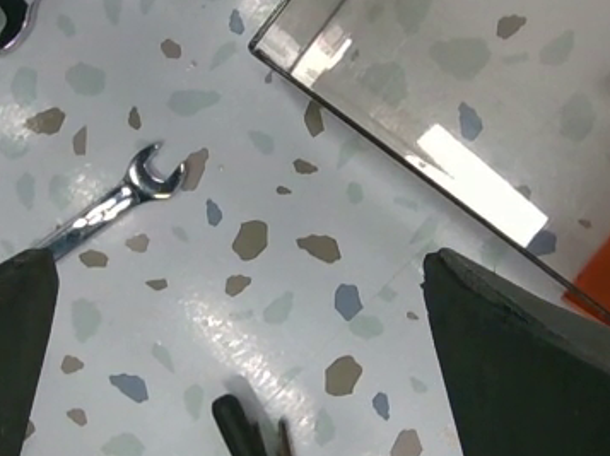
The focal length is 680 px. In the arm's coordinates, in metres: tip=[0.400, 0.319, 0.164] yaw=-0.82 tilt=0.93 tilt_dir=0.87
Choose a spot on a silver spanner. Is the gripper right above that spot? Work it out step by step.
Silver spanner: at (139, 187)
Spot straight below the gripper: (296, 236)
Offset right in the image ≈ -0.069 m
Offset up in the image ≈ 0.022 m
Image right, in the arm's axes = (cos(yaw), sin(yaw)) = (cos(-0.82), sin(-0.82)) = (0.682, -0.731)
Image up, in the arm's axes = (-sin(yaw), cos(yaw)) = (0.731, 0.682)
Move = offset right × image right + offset up × image up = -0.069 × (0.682, -0.731) + 0.022 × (0.731, 0.682) = (-0.031, 0.065) m
Target = tip + move = (0.400, 0.319) + (-0.031, 0.065) = (0.369, 0.384) m
Distance to move = √((-0.031)² + 0.065²) = 0.072 m
Lined up (within 0.02 m)? 0.072 ≥ 0.02, so no
